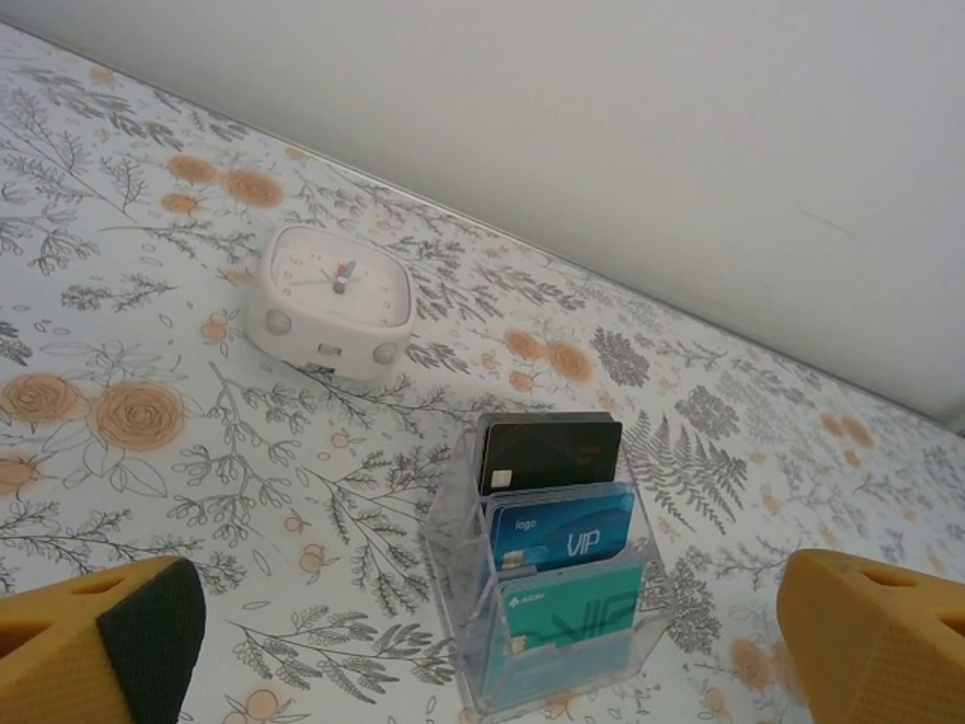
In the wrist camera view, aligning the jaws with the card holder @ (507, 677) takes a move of 10 mm to the right and 159 mm down.
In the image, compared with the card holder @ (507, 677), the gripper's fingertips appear higher.
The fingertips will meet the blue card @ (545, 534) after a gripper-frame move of 29 mm to the right, 125 mm down and 153 mm forward.
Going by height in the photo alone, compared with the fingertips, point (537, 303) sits higher.
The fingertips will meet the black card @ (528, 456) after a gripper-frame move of 22 mm to the right, 96 mm down and 177 mm forward.
